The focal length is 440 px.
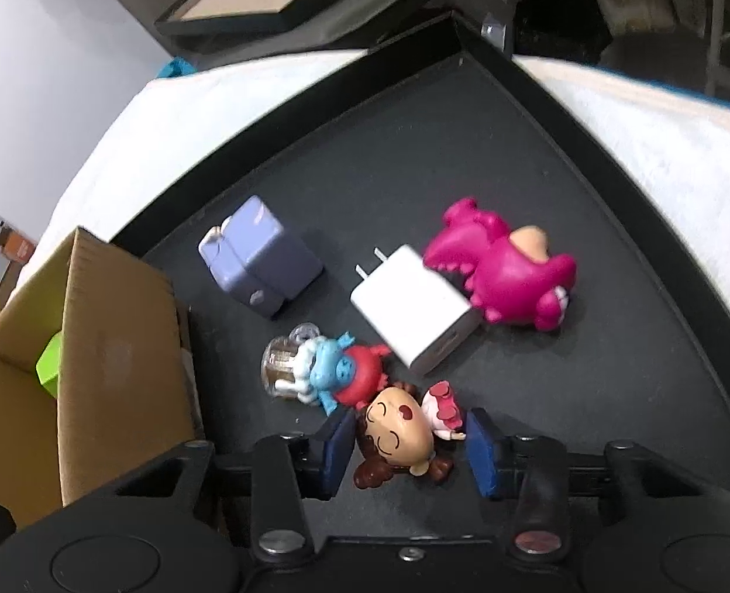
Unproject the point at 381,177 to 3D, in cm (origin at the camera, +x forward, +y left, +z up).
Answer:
(24.0, -0.9, 6.7)

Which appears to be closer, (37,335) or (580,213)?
(580,213)

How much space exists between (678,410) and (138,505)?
0.556 feet

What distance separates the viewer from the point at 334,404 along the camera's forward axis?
0.612 ft

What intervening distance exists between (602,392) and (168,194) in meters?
0.298

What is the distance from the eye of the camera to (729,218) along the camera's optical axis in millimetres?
140

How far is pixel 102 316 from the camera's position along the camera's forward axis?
0.591 feet

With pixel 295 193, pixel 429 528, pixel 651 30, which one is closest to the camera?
pixel 429 528

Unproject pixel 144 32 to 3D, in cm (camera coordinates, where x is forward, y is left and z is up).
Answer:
(123.6, 84.0, 96.6)

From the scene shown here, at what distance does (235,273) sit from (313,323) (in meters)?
0.046

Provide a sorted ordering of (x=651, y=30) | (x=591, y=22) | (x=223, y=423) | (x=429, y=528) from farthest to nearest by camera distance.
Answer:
(x=591, y=22), (x=651, y=30), (x=223, y=423), (x=429, y=528)

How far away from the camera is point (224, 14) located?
482mm

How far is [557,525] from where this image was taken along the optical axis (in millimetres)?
56

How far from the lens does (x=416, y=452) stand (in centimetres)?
13.2

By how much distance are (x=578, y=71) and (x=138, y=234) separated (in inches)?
12.79

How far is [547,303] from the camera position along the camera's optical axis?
146 mm

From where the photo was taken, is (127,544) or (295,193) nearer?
(127,544)

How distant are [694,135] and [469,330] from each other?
153 millimetres

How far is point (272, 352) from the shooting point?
0.192 meters

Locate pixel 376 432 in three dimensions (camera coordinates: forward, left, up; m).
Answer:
(0.136, -0.003, -0.044)

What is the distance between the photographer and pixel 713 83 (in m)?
0.380

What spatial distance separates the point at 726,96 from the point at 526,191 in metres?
0.501

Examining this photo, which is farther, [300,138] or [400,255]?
[300,138]
